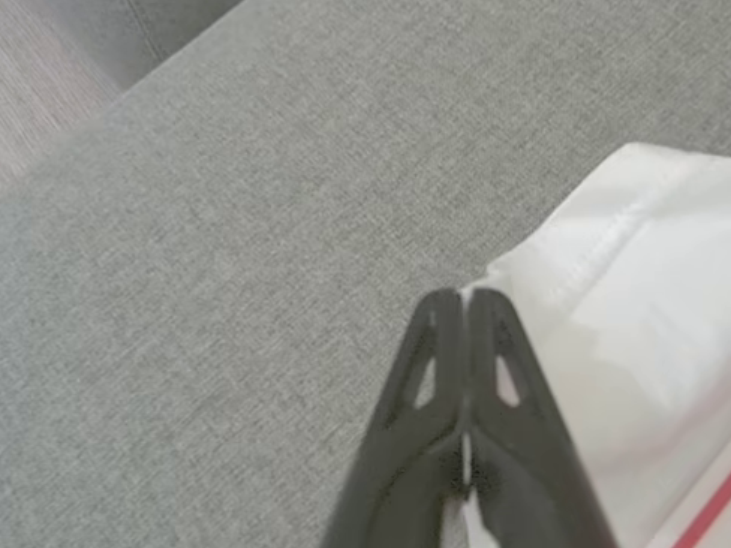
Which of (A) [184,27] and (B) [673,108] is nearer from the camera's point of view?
(B) [673,108]

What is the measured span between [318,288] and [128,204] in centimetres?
7.2

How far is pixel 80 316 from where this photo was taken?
21.9 centimetres

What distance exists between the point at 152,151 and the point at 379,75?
0.076 metres

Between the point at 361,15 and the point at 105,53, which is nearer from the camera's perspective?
the point at 361,15

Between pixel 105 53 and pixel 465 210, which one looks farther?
pixel 105 53

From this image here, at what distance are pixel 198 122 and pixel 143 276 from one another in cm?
5.3

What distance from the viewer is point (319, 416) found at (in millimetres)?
187

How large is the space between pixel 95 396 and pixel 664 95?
17.5 centimetres

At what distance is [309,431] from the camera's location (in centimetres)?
18.6

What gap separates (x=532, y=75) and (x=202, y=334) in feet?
0.383

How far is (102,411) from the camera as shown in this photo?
20.5 centimetres

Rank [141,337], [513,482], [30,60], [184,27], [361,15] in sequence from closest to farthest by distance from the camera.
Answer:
[513,482] → [141,337] → [361,15] → [184,27] → [30,60]

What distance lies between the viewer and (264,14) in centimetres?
25.2

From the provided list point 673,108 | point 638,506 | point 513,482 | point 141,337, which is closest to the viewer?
point 513,482

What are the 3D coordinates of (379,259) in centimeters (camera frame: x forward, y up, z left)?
(19.6, 0.4, -0.4)

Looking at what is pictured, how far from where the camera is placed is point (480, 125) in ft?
0.665

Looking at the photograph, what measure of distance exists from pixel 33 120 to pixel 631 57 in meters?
0.645

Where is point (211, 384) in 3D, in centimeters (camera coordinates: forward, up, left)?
(19.8, -2.9, 3.9)

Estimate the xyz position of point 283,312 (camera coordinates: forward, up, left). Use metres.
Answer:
(0.200, -0.010, 0.021)

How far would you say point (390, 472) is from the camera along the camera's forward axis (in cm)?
7.4

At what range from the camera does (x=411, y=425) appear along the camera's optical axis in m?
0.079

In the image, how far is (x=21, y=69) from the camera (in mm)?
740
